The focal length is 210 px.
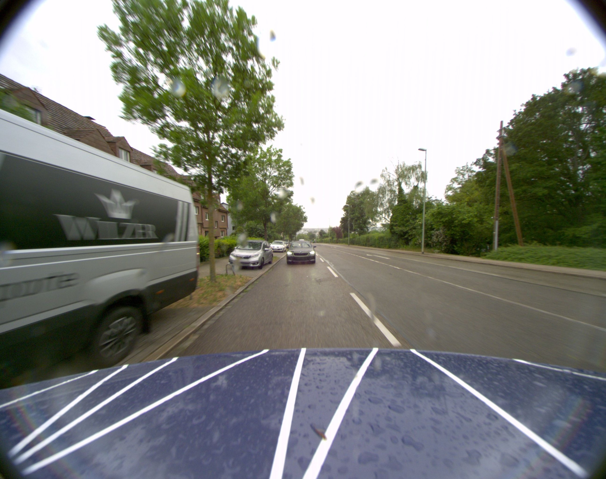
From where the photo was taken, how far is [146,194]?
127 inches

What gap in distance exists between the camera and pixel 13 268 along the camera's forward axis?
1.67 m

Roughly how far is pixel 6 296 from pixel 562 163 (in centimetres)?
2894

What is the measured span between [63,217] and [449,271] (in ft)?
42.5

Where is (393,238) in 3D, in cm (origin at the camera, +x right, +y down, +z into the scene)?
(1317, -48, 3142)

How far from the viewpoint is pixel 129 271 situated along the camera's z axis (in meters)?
2.78

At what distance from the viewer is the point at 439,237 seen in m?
21.9

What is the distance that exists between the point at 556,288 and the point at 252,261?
11.5 metres

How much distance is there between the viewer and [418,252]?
24.5 meters

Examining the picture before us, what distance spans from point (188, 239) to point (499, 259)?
719 inches

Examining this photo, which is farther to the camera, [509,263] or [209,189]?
[509,263]

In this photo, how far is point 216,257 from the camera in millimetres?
15667

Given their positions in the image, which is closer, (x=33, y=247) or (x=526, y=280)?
(x=33, y=247)

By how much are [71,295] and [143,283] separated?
92 cm

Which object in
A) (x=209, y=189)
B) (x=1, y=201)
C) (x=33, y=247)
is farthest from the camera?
(x=209, y=189)

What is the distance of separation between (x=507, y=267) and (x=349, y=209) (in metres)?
43.9

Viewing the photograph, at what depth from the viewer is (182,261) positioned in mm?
3984

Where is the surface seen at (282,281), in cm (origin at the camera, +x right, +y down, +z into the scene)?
(-89, 162, 873)

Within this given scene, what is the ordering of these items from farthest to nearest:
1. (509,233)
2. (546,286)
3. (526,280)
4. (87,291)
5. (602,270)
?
(509,233), (602,270), (526,280), (546,286), (87,291)

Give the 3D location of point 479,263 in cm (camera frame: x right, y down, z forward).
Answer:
(1143, 141, 1390)

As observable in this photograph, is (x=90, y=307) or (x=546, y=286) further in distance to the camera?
(x=546, y=286)

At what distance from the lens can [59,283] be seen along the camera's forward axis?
198 centimetres

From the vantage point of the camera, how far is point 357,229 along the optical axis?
173 ft
